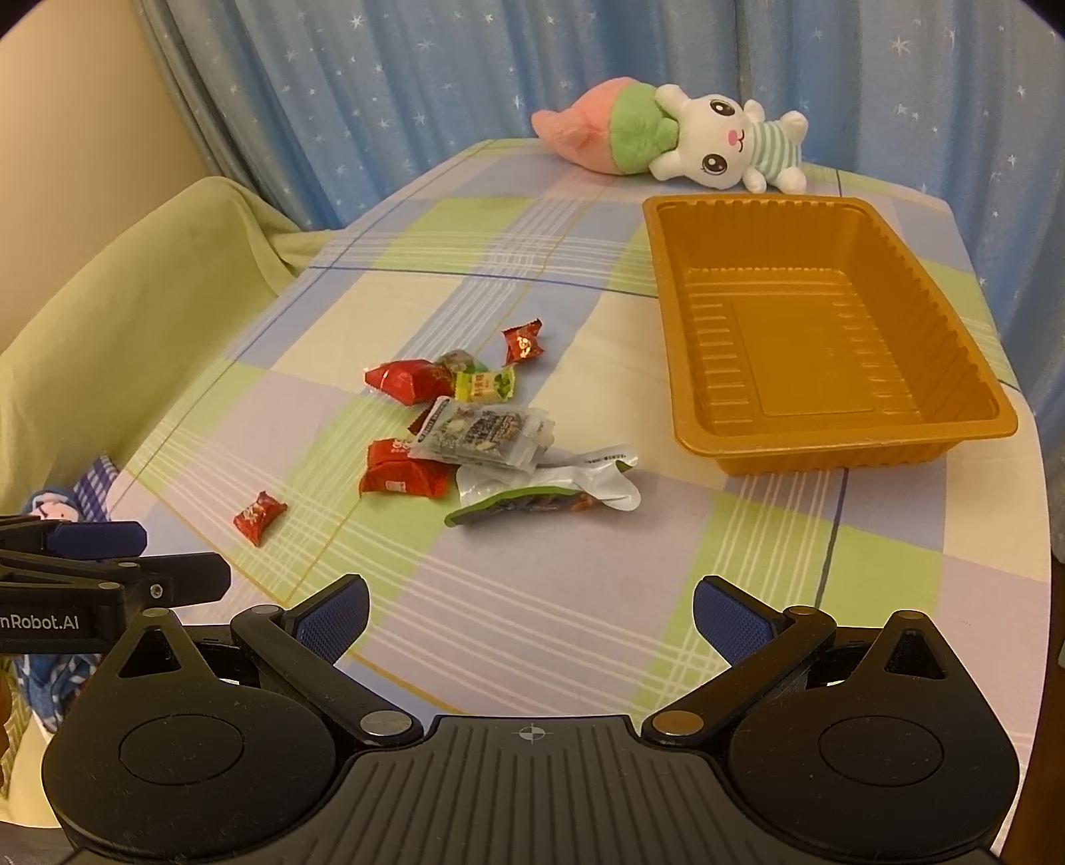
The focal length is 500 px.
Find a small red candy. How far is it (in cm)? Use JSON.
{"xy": [390, 466], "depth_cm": 31.4}
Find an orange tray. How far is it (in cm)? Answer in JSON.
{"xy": [815, 346], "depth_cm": 32.5}
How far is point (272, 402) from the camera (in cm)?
42.7
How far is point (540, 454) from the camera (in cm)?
28.6
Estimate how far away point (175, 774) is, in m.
0.038
